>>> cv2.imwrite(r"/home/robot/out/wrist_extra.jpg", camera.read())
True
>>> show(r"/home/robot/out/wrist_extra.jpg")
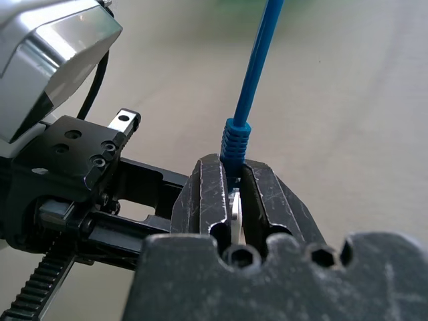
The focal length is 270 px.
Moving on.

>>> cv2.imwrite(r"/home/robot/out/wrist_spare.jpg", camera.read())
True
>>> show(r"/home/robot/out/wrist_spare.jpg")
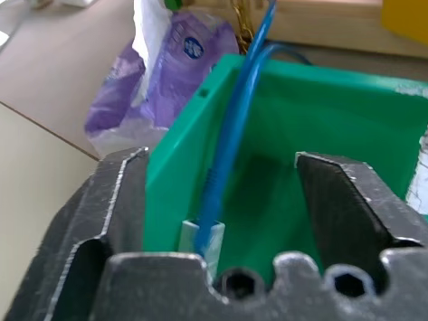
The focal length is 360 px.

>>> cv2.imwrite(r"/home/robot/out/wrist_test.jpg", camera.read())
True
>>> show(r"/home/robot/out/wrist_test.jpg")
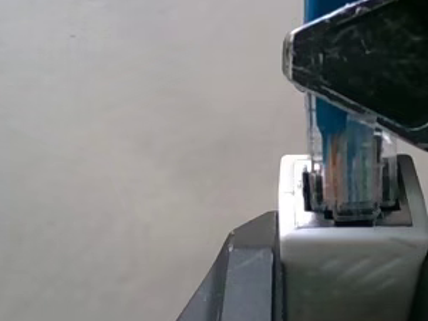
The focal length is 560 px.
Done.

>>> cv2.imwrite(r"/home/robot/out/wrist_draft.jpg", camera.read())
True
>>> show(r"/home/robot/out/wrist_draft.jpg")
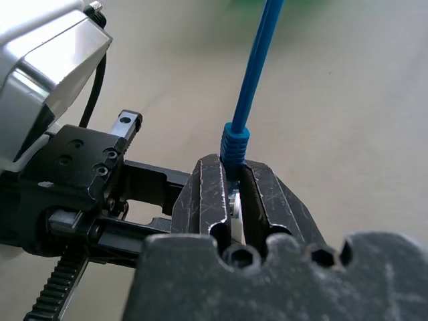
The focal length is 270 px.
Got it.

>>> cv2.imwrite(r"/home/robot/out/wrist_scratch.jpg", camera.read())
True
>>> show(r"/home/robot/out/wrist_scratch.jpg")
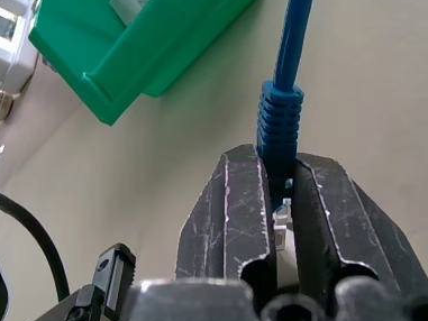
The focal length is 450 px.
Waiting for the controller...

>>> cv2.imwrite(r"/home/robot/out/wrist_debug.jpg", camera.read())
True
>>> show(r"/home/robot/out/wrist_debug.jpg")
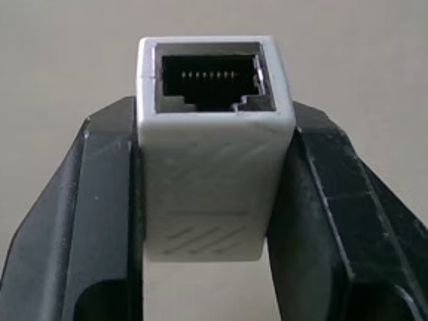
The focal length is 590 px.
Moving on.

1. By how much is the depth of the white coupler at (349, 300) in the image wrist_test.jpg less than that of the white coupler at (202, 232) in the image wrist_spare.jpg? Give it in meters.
0.097 m
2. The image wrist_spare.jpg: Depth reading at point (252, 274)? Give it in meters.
~0.062 m
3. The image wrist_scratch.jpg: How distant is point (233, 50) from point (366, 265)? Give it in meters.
~0.180 m
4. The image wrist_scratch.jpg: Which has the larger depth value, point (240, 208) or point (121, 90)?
Point (121, 90)
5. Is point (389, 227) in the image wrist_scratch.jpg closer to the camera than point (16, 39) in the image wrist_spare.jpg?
Yep
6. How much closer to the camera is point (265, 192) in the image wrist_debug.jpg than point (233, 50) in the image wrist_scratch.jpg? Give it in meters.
0.140 m
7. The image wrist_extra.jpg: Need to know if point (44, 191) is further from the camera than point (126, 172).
Nope
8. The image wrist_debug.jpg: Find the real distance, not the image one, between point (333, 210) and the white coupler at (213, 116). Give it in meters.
~0.019 m
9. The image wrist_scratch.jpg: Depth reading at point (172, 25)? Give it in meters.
~0.219 m
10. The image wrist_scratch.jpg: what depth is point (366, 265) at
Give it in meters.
~0.060 m
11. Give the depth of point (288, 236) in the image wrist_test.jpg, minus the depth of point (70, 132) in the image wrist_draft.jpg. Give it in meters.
-0.035 m
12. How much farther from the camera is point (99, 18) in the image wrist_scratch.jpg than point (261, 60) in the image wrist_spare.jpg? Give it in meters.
0.088 m
